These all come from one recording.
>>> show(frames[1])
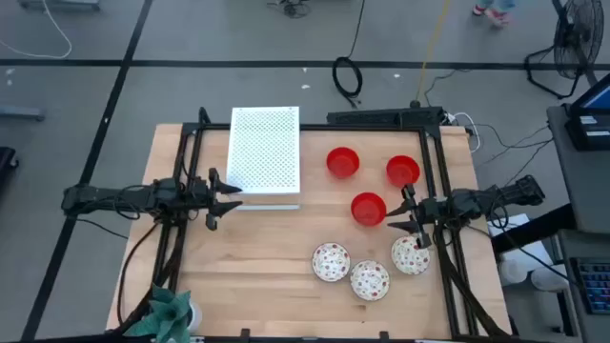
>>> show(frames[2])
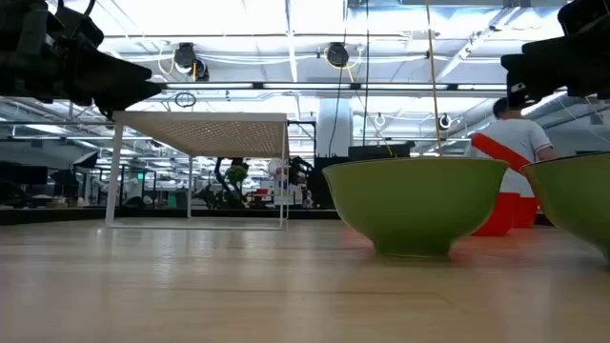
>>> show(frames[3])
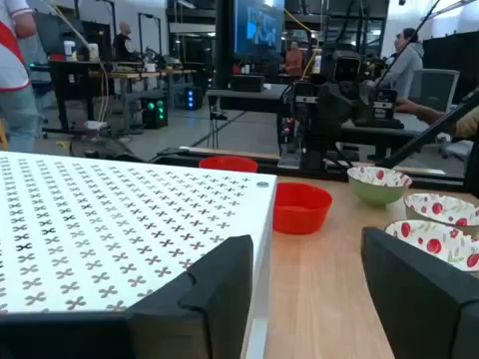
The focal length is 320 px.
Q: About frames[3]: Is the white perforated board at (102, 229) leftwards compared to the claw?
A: yes
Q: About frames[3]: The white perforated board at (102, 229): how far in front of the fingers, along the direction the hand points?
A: about 6.1 cm
